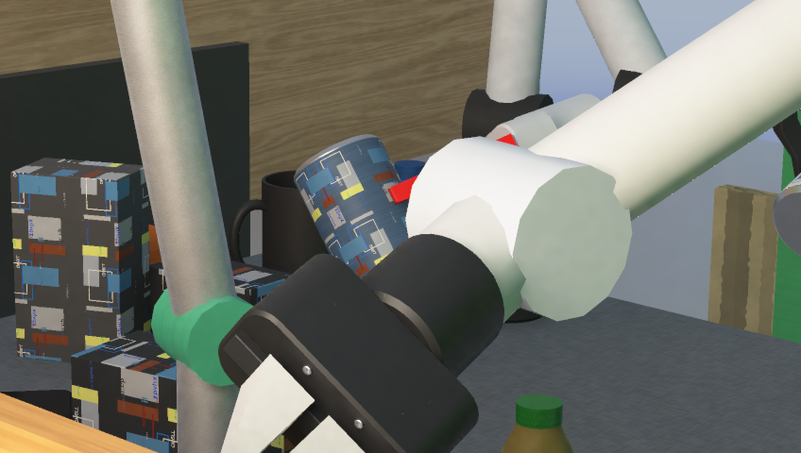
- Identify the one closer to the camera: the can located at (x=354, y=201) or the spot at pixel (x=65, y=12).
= can located at (x=354, y=201)
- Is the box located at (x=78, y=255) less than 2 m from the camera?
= Yes.
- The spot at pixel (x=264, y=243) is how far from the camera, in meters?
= 1.85
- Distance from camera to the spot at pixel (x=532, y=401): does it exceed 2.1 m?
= No.
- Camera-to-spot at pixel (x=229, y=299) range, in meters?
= 1.24
